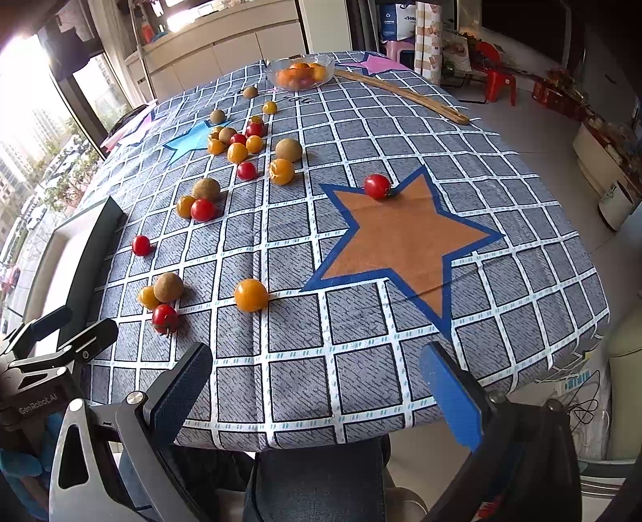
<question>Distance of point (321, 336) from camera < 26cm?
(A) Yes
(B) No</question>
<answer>(A)</answer>
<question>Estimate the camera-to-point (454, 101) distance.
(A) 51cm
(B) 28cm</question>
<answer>(B)</answer>
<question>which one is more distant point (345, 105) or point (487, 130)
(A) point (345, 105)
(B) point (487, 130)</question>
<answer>(A)</answer>
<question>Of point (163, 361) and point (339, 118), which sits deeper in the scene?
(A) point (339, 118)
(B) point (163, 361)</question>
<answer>(A)</answer>
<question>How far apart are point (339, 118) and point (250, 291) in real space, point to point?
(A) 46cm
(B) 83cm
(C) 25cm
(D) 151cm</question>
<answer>(C)</answer>
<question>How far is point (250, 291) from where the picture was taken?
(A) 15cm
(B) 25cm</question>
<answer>(A)</answer>
